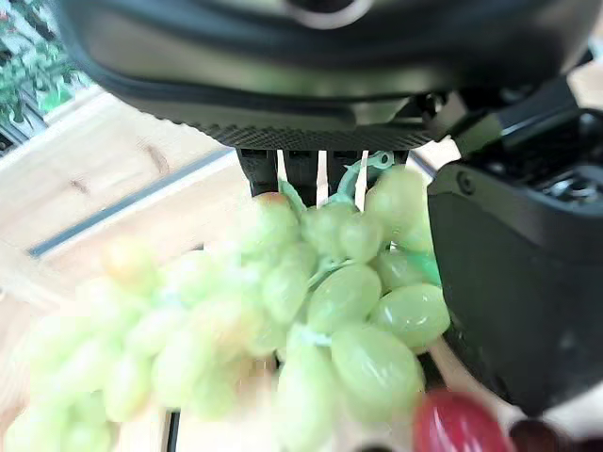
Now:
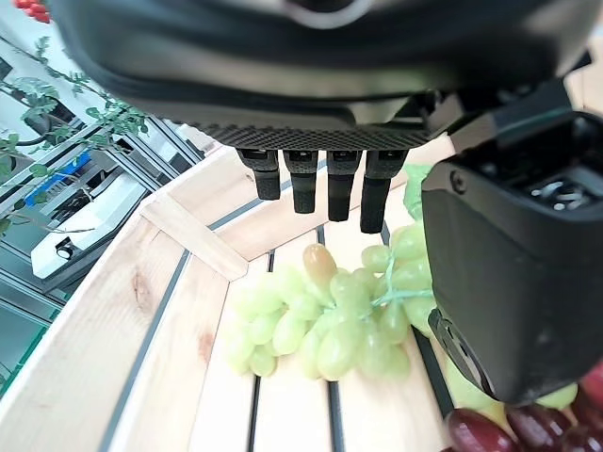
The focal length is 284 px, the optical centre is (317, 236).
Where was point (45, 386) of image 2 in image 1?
out of view
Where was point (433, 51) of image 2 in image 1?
on the gripper
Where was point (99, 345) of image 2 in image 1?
out of view
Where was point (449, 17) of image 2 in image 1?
on the gripper
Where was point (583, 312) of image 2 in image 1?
on the gripper
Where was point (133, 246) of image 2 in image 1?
out of view
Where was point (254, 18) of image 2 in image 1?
on the gripper
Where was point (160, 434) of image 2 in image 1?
out of view
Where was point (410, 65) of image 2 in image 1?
on the gripper
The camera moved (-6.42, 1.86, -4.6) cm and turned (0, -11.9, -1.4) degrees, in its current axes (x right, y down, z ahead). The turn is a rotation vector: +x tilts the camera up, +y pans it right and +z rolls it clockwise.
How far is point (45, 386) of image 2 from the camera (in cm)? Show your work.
Same point in image 1: out of view, so can't triangulate
Depth by eye ≈ 17.3 cm
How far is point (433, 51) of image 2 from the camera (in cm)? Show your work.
Same point in image 1: it moves with the camera, so can't triangulate
Depth by eye ≈ 4.6 cm
